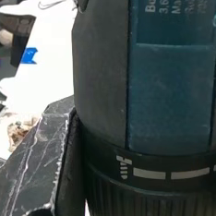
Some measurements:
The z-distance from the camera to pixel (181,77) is 0.060 m.
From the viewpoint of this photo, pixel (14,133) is 0.242 m away.
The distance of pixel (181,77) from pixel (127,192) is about 0.027 m.
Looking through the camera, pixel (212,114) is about 0.063 m away.
